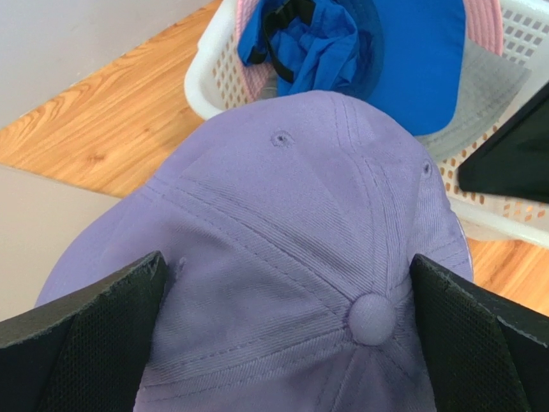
Operator: Is the crown near (287, 216) misaligned with the gripper's pointing axis by more than 1 cm?
a: Yes
b: No
Robot: a
Operator: The crown near (287, 216) doesn't move. Which way, right or left, does the blue cap near (373, 35) need to travel in the image to reach it?
a: left
b: right
Robot: a
Operator: To be at the blue cap near (373, 35), must the top button near (371, 319) go farther from the camera or closer to it?
a: closer
b: farther
Robot: b
Operator: Does moving the crown near (287, 216) to where the blue cap near (373, 35) is mean moving it farther from the camera or closer to the camera?
a: farther
b: closer
Robot: a
Operator: To sit in the horizontal centre of the image, should the top button near (371, 319) move right or left?
a: left
b: right
Robot: a
Operator: relative to the blue cap near (373, 35), is the top button near (371, 319) down or up in the photo
a: up
b: down
Robot: b
